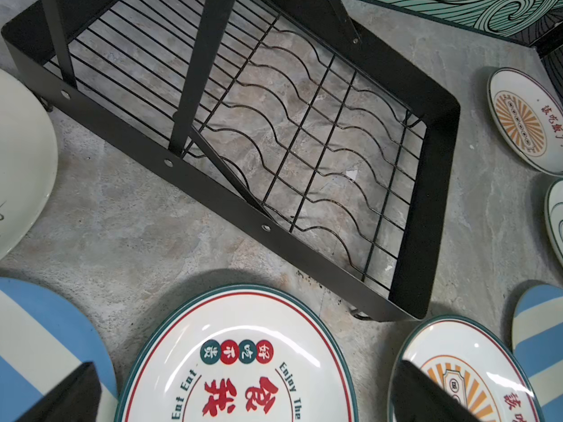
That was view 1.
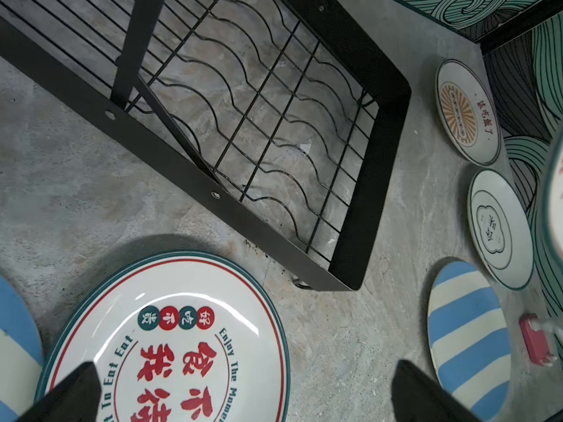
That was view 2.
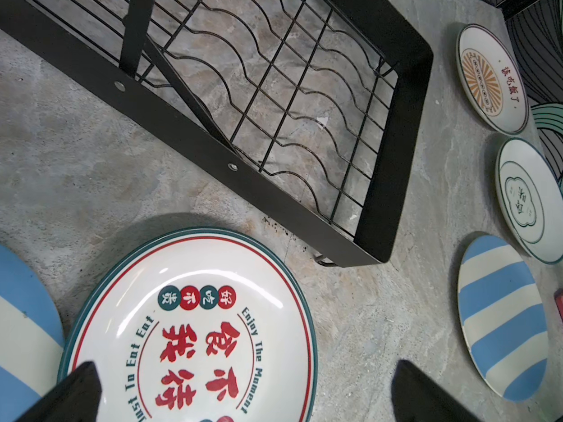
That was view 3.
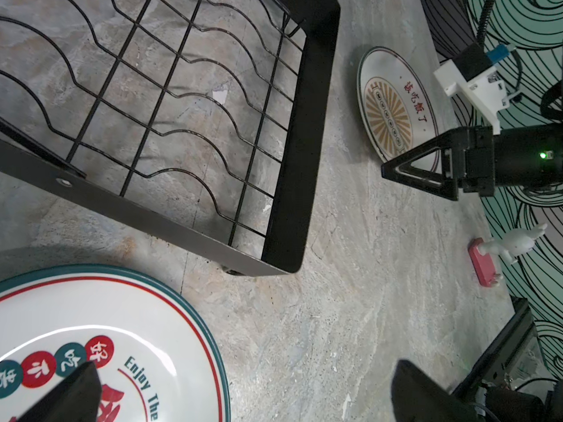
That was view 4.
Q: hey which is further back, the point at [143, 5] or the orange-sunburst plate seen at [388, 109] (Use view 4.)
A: the orange-sunburst plate seen at [388, 109]
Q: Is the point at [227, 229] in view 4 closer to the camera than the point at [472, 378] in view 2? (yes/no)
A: yes
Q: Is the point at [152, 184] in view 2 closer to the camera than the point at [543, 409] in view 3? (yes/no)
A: yes
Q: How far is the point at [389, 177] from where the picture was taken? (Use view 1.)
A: 403 mm
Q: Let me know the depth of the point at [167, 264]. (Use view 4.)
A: 228 mm
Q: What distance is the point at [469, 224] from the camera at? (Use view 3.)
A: 489 mm
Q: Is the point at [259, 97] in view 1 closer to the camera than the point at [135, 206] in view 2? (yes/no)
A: no
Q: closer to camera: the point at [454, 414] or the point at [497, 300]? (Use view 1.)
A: the point at [454, 414]
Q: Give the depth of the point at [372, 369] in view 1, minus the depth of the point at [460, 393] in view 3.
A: -78 mm
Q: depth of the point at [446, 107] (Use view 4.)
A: 639 mm
